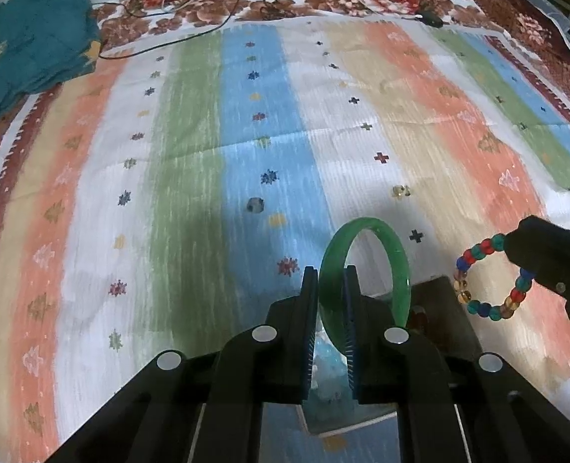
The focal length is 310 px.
less depth (point (429, 139) vs point (295, 1)) = point (429, 139)
farther from viewpoint point (518, 213) vs point (445, 319) = point (518, 213)
point (101, 116) distance from lens = 0.43 metres
sensor-to-point (219, 1) distance = 0.64 metres
d(point (219, 1), point (295, 1)) = 0.21 metres
depth reading for point (345, 197) = 0.34 metres
